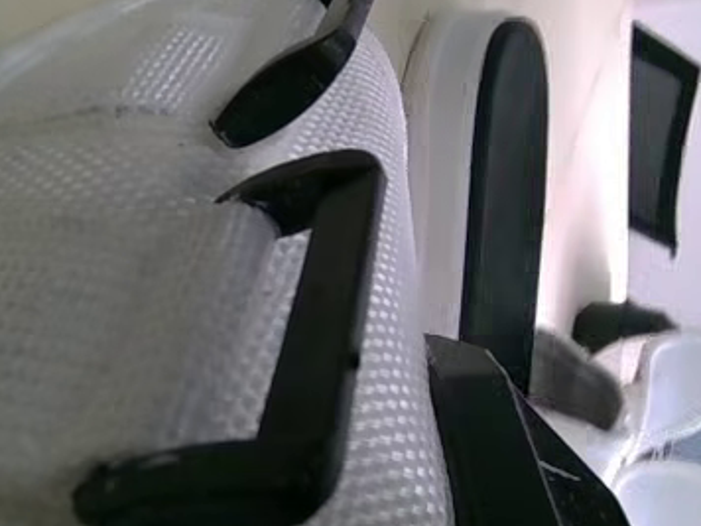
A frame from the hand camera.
(1) between the surface at x=231, y=111 and the surface at x=449, y=282 which is further from camera
Solution: surface at x=449, y=282
(2) Is the camera more than 0.03 m away from the surface at x=595, y=487? Return a boolean.
Solution: true
(3) I want to know how far the surface at x=477, y=253 is from the camera. [m] Leave out the unit.
Solution: 0.200
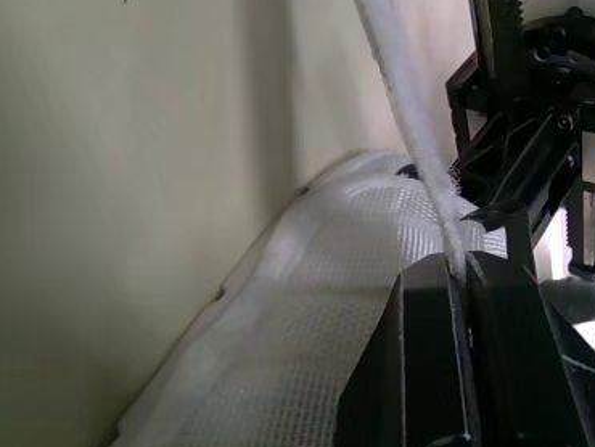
(4) between the surface at x=217, y=131 and the surface at x=463, y=98 which is further from camera
Solution: surface at x=463, y=98
(5) Is the camera more than 0.2 m away from the surface at x=201, y=367? Return a boolean.
Solution: false
(6) I want to know how far the surface at x=148, y=433 is from the camera. [m] Leave out the unit.
Solution: 0.098
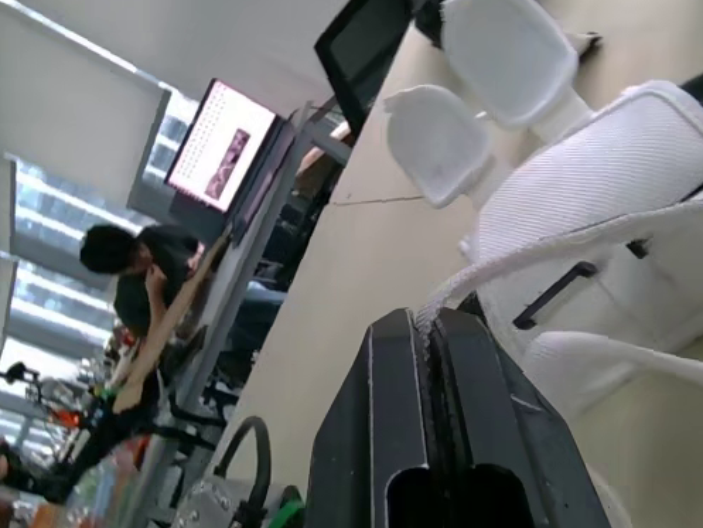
(7) between the surface at x=204, y=496 and the surface at x=550, y=433 which is further from camera
Solution: surface at x=204, y=496
(8) Is the camera more than 0.04 m away from the surface at x=504, y=412? Return a boolean.
Solution: true
(9) I want to know how far the surface at x=463, y=364 is from the camera. [m] Leave out the unit.
Solution: 0.072
